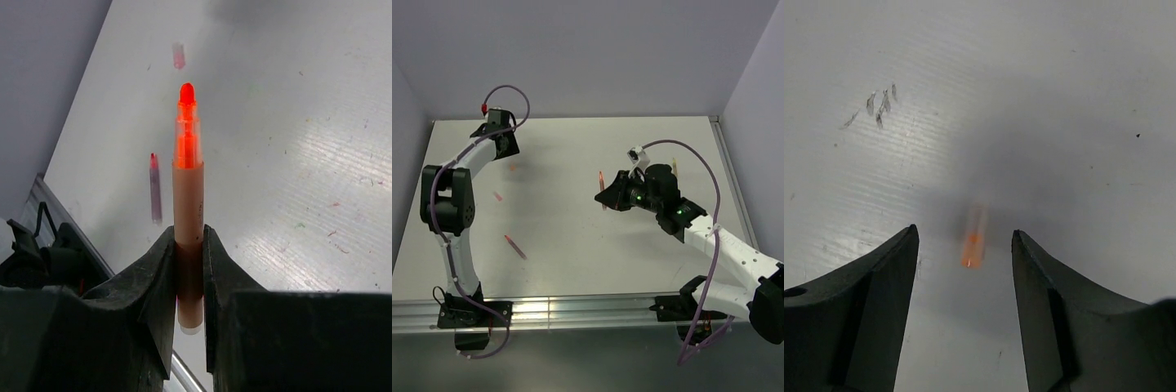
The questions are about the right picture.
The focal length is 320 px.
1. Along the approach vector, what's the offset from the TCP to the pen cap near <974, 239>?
roughly 1.2 inches
